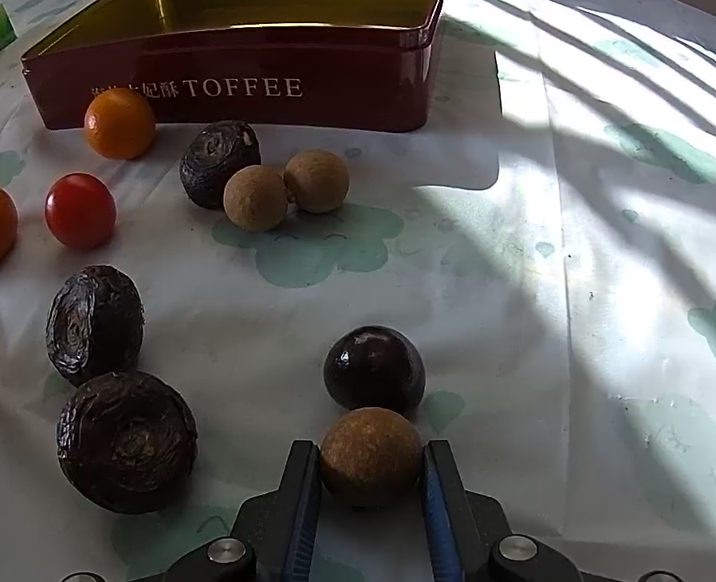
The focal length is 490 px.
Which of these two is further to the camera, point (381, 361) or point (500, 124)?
point (500, 124)

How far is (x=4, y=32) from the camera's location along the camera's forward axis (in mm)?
376

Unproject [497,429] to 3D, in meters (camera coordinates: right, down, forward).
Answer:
(0.039, 0.038, 0.129)

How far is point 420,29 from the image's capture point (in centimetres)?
18.3

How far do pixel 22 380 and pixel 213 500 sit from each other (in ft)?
0.284

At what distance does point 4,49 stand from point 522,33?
0.512 m

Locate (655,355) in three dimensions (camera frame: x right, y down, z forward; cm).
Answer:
(9.9, 2.0, 14.2)

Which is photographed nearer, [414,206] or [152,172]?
[414,206]

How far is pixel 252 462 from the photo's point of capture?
12.6 centimetres

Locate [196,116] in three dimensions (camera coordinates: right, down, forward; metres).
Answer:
(-0.082, -0.090, 0.229)

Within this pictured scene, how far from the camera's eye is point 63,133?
0.243 meters

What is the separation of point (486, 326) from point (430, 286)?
2.4 cm

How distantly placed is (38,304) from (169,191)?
73mm

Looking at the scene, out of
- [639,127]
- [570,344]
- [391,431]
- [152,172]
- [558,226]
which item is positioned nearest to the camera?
[391,431]

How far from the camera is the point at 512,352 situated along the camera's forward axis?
0.145 m

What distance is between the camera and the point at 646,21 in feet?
1.184

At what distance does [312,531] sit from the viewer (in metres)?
0.095

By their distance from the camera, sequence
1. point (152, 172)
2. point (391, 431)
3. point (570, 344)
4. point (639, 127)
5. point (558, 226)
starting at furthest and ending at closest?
point (639, 127), point (152, 172), point (558, 226), point (570, 344), point (391, 431)

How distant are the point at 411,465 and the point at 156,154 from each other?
0.618 feet

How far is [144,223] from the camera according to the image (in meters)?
0.187

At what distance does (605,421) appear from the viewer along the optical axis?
5.05 inches

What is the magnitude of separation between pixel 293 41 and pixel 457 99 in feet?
0.304

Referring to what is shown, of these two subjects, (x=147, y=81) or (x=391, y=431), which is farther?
(x=147, y=81)
